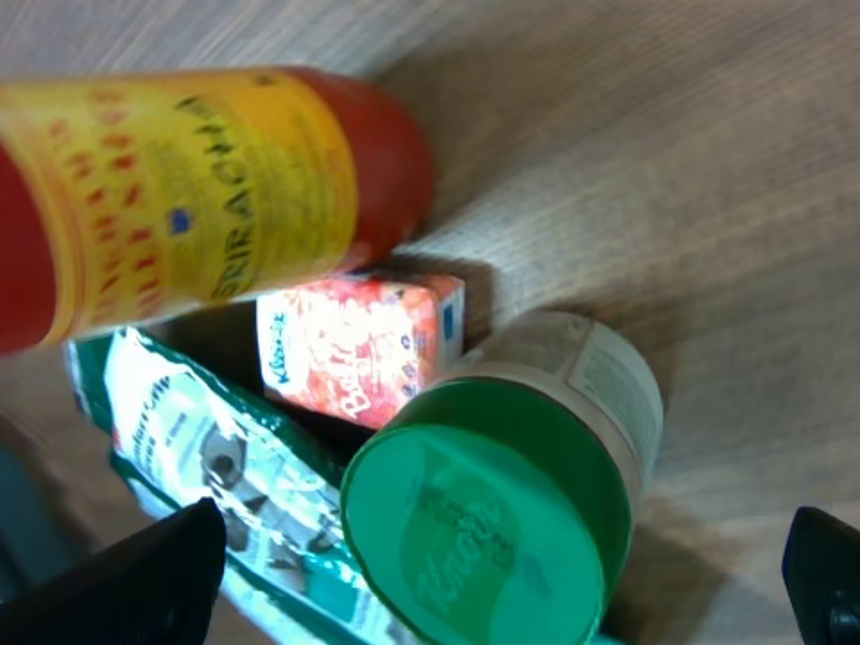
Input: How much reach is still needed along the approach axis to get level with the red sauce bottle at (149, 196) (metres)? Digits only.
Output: 0.034
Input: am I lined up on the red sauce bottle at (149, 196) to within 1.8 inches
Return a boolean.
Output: false
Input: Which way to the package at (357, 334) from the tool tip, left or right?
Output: left
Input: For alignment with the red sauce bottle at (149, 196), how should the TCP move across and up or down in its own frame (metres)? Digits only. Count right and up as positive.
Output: [-0.065, 0.048]
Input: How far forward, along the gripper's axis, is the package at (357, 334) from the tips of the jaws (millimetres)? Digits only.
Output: 105
